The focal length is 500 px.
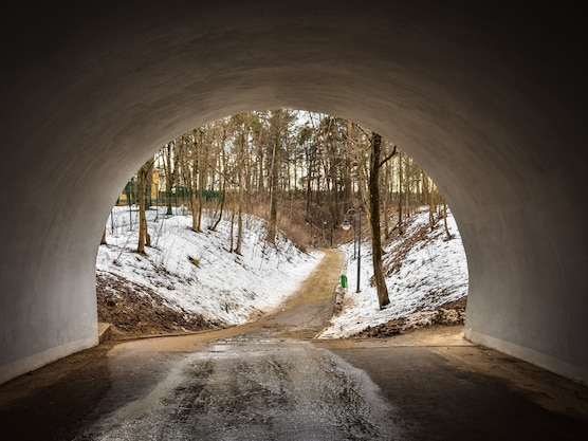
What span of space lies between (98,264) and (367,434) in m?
13.9

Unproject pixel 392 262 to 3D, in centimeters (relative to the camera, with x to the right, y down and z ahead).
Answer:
(508, 218, 2563)

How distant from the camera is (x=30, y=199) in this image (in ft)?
18.9

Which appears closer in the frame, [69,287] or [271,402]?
[271,402]

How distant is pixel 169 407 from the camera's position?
4.96 metres

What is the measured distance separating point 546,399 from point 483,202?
3.48 m

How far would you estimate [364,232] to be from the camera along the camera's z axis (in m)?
57.4

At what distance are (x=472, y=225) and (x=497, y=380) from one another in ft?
11.0

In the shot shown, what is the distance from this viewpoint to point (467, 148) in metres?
7.37

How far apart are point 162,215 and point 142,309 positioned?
18026 millimetres

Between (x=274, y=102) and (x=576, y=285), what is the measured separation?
220 inches

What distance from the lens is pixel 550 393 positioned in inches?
213

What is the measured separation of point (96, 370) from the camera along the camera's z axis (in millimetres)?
6630

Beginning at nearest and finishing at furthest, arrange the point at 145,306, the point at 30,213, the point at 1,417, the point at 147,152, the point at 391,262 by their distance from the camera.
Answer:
the point at 1,417, the point at 30,213, the point at 147,152, the point at 145,306, the point at 391,262

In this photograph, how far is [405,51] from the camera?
5449 millimetres

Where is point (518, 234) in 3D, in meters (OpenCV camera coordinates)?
(3.15, 0.19, 7.05)

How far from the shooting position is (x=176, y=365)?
7.16 m

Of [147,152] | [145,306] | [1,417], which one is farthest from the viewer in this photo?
[145,306]

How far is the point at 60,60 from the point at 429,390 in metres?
5.08

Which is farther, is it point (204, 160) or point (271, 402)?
point (204, 160)

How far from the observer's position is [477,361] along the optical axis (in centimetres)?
725

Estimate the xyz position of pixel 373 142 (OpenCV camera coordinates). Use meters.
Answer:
(2.62, -2.57, 16.35)

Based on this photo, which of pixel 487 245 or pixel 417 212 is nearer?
pixel 487 245
